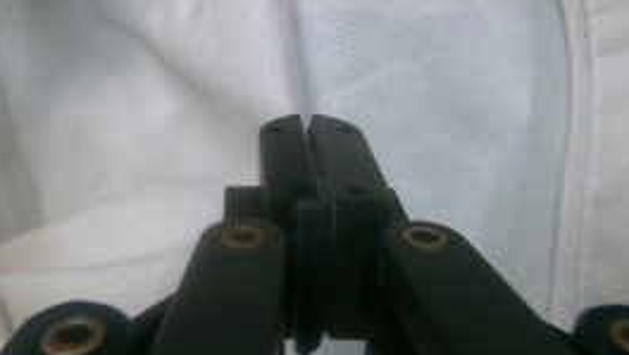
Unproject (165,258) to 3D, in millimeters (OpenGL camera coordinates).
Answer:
(-48, -26, -163)

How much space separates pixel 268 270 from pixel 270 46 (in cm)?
10.7

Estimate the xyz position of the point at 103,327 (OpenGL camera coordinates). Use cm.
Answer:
(-2.7, -1.9, -6.2)

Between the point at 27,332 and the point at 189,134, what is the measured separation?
4.82 inches

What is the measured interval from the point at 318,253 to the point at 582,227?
0.390ft

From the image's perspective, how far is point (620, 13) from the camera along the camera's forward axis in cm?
19.1

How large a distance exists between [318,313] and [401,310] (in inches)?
0.82

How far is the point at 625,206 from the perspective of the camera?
17.5 centimetres

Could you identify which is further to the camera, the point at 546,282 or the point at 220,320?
the point at 546,282

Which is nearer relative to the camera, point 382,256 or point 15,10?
point 382,256

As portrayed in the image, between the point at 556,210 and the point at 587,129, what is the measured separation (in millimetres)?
29

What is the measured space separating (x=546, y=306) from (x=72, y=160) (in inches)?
6.52

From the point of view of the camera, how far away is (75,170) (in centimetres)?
17.5

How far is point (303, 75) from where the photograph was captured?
0.172 meters

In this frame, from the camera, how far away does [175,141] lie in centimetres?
17.7

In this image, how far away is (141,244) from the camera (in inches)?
6.51

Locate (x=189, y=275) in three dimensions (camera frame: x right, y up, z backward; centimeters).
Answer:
(-1.8, -1.4, -7.2)

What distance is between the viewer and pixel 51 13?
0.190 metres

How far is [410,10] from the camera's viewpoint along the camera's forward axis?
18.5 centimetres

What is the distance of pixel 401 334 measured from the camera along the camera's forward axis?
0.269 ft
